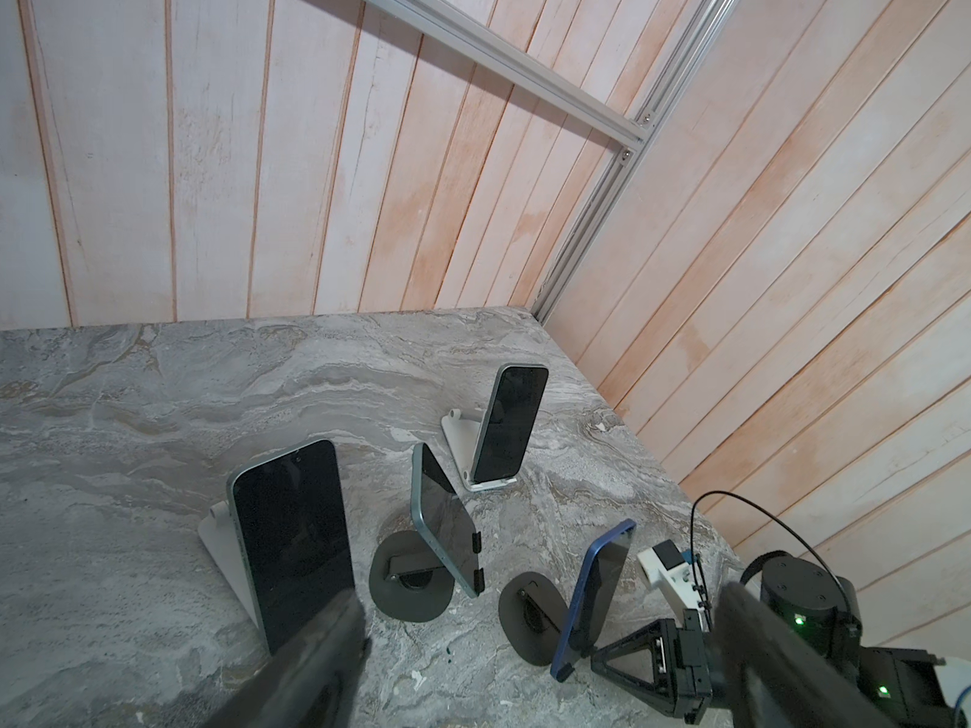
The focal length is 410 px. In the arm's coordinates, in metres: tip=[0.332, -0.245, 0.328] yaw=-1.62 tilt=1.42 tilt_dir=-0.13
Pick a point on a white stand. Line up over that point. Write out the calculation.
White stand: pixel (220, 553)
Where the gripper would land: below the image
Offset right in the image ≈ -0.137 m
Offset up in the image ≈ 0.146 m
Image right, in the arm's axes = (cos(yaw), sin(yaw)) = (cos(-1.62), sin(-1.62)) = (-0.049, -0.999)
Image up, in the arm's axes = (-sin(yaw), cos(yaw)) = (0.999, -0.049)
Move = offset right · image right + offset up · image up = -0.137 · (-0.049, -0.999) + 0.146 · (0.999, -0.049) = (0.153, 0.130) m
Target = tip + move = (0.332, -0.245) + (0.153, 0.130) = (0.485, -0.115) m
Length of the move = √(0.153² + 0.130²) = 0.201 m
Lined up to begin with (within 0.02 m)? 0.201 ≥ 0.02, so no
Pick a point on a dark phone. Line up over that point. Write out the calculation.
Dark phone: pixel (290, 529)
Where the gripper would land: below the image
Offset right in the image ≈ -0.087 m
Offset up in the image ≈ 0.133 m
Image right, in the arm's axes = (cos(yaw), sin(yaw)) = (cos(-1.62), sin(-1.62)) = (-0.049, -0.999)
Image up, in the arm's axes = (-sin(yaw), cos(yaw)) = (0.999, -0.049)
Move = offset right · image right + offset up · image up = -0.087 · (-0.049, -0.999) + 0.133 · (0.999, -0.049) = (0.137, 0.080) m
Target = tip + move = (0.332, -0.245) + (0.137, 0.080) = (0.469, -0.165) m
Length of the move = √(0.137² + 0.080²) = 0.159 m
Lined up to begin with (within 0.02 m)? 0.159 ≥ 0.02, so no
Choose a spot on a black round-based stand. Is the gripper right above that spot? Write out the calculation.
Black round-based stand: pixel (527, 623)
Where the gripper would land: below the image
Offset right in the image ≈ 0.147 m
Offset up in the image ≈ 0.154 m
Image right, in the arm's axes = (cos(yaw), sin(yaw)) = (cos(-1.62), sin(-1.62)) = (-0.049, -0.999)
Image up, in the arm's axes = (-sin(yaw), cos(yaw)) = (0.999, -0.049)
Move = offset right · image right + offset up · image up = 0.147 · (-0.049, -0.999) + 0.154 · (0.999, -0.049) = (0.147, -0.154) m
Target = tip + move = (0.332, -0.245) + (0.147, -0.154) = (0.479, -0.399) m
Length of the move = √(0.147² + (-0.154)²) = 0.213 m
Lined up (within 0.02 m)? 0.213 ≥ 0.02, so no
